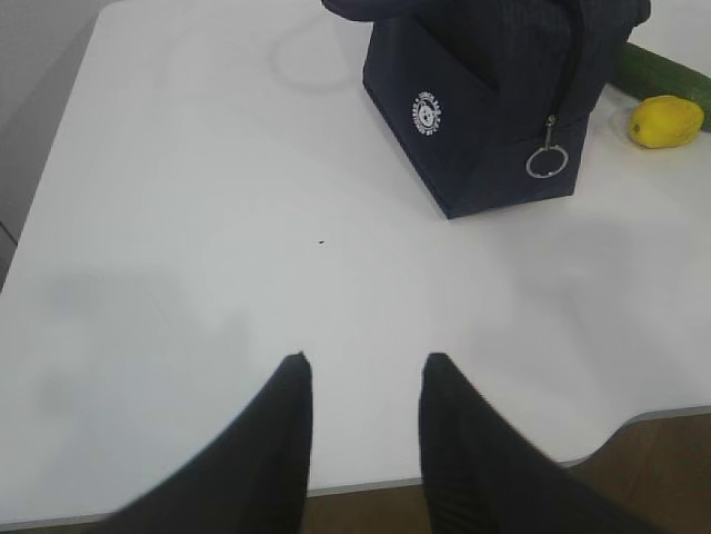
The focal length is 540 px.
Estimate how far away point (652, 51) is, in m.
0.596
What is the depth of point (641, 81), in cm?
53.6
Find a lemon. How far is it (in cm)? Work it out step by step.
Position in the image: (664, 121)
Endpoints: (666, 96), (666, 147)
Apparent size = 147 − 96 = 51 px
True size ≈ 4.6 cm
Distance from the camera = focal length × true size / apparent size = 540 × 4.6 / 51 = 48.7 cm
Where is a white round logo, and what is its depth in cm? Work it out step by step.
Position in the image: (426, 108)
Endpoints: (426, 92), (426, 135)
Apparent size = 135 − 92 = 43 px
True size ≈ 3.4 cm
Distance from the camera = focal length × true size / apparent size = 540 × 3.4 / 43 = 42.7 cm
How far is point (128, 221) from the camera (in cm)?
47.2
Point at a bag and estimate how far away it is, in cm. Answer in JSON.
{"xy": [484, 88], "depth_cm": 37.8}
